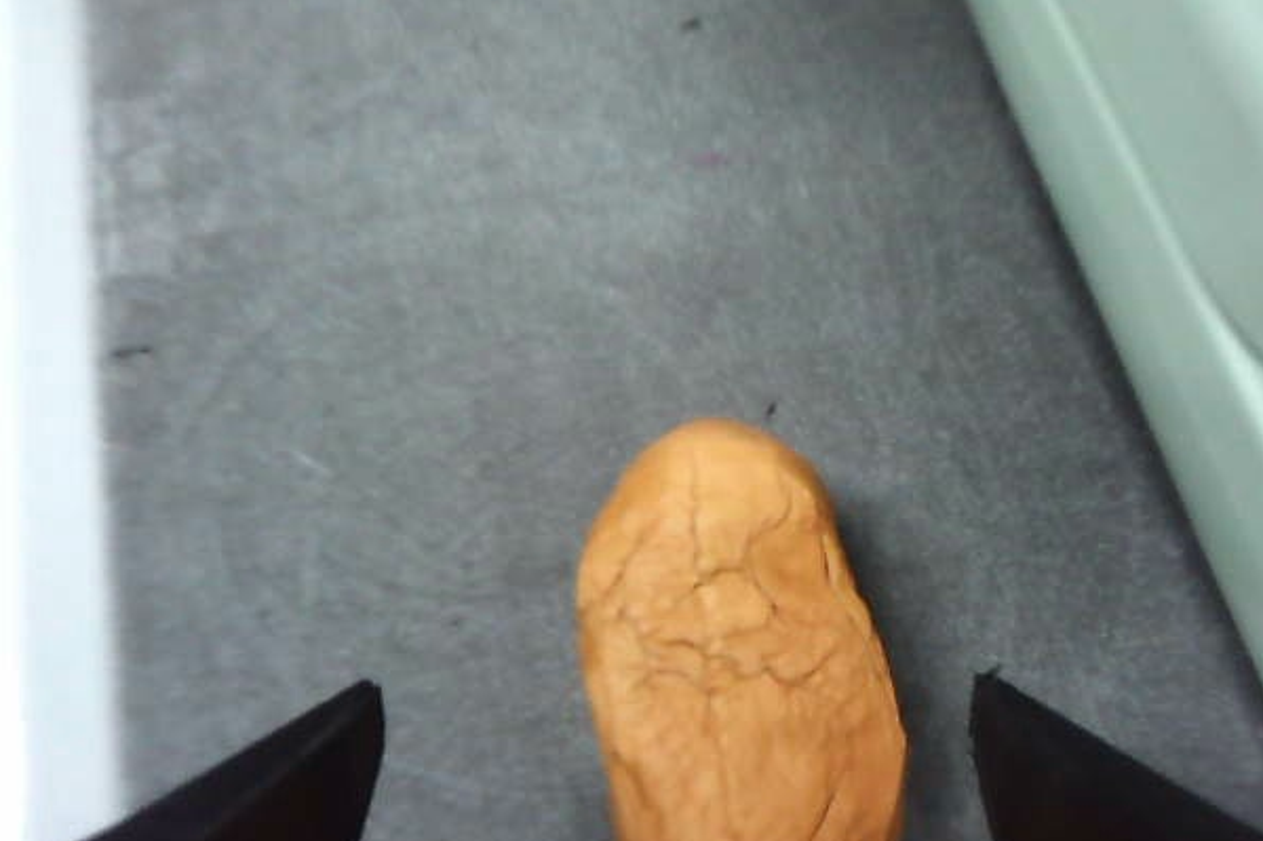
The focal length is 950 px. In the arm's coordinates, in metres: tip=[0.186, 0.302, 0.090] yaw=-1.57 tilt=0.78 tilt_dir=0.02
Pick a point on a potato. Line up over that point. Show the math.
Potato: at (741, 696)
Where the gripper would land: (684, 736)
Gap right in the image ≈ 0.009 m
Gap up in the image ≈ 0.006 m
Image right, in the arm's axes = (cos(yaw), sin(yaw)) = (cos(-1.57), sin(-1.57)) = (0.001, -1.000)
Image up, in the arm's axes = (-sin(yaw), cos(yaw)) = (1.000, 0.001)
Move = gap right × image right + gap up × image up = 0.009 × (0.001, -1.000) + 0.006 × (1.000, 0.001) = (0.006, -0.009) m
Target = tip + move = (0.186, 0.302) + (0.006, -0.009) = (0.192, 0.293) m
Distance to move = √(0.006² + (-0.009)²) = 0.011 m
Lined up before moving (within 0.02 m)? 0.011 < 0.02, so yes
